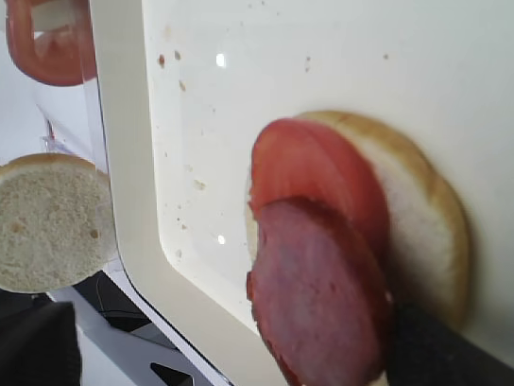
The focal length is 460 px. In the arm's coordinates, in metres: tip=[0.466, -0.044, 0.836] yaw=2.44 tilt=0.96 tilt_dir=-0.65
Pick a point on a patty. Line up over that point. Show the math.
Patty: pixel (321, 300)
Spot straight below the gripper: (303, 306)
Gap right in the picture ≈ 0.006 m
Gap up in the picture ≈ 0.005 m
Picture right, in the arm's axes = (cos(yaw), sin(yaw)) = (cos(2.44), sin(2.44)) = (-0.764, 0.645)
Picture up, in the arm's axes = (-sin(yaw), cos(yaw)) = (-0.645, -0.764)
Move = gap right × picture right + gap up × picture up = 0.006 × (-0.764, 0.645) + 0.005 × (-0.645, -0.764) = (-0.008, 0.000) m
Goal = tip + move = (0.466, -0.044) + (-0.008, 0.000) = (0.458, -0.044) m
Distance to move = √((-0.008)² + 0.000²) = 0.008 m
Lined up to begin with (within 0.02 m)? 0.008 < 0.02, so yes
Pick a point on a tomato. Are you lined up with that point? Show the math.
Tomato: pixel (308, 172)
Spot straight below the gripper: (303, 306)
Gap right in the picture ≈ -0.015 m
Gap up in the picture ≈ 0.033 m
Picture right, in the arm's axes = (cos(yaw), sin(yaw)) = (cos(2.44), sin(2.44)) = (-0.764, 0.645)
Picture up, in the arm's axes = (-sin(yaw), cos(yaw)) = (-0.645, -0.764)
Move = gap right × picture right + gap up × picture up = -0.015 × (-0.764, 0.645) + 0.033 × (-0.645, -0.764) = (-0.010, -0.035) m
Goal = tip + move = (0.466, -0.044) + (-0.010, -0.035) = (0.456, -0.079) m
Distance to move = √((-0.010)² + (-0.035)²) = 0.036 m
Lined up (within 0.02 m)? 0.036 ≥ 0.02, so no
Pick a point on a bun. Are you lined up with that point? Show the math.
Bun: pixel (426, 226)
Spot straight below the gripper: (303, 306)
Gap right in the picture ≈ 0.018 m
Gap up in the picture ≈ 0.025 m
Picture right, in the arm's axes = (cos(yaw), sin(yaw)) = (cos(2.44), sin(2.44)) = (-0.764, 0.645)
Picture up, in the arm's axes = (-sin(yaw), cos(yaw)) = (-0.645, -0.764)
Move = gap right × picture right + gap up × picture up = 0.018 × (-0.764, 0.645) + 0.025 × (-0.645, -0.764) = (-0.030, -0.007) m
Goal = tip + move = (0.466, -0.044) + (-0.030, -0.007) = (0.436, -0.051) m
Distance to move = √((-0.030)² + (-0.007)²) = 0.031 m
Lined up (within 0.02 m)? 0.031 ≥ 0.02, so no
